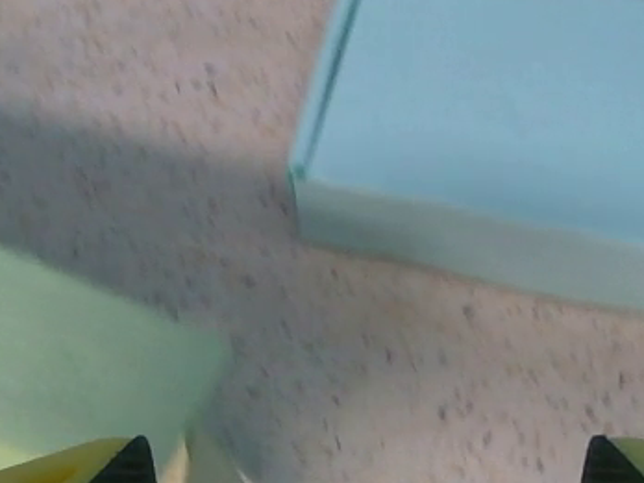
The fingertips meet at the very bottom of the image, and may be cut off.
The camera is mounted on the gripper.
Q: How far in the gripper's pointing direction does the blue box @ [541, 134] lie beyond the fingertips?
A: 6.0 inches.
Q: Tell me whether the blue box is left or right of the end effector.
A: Right.
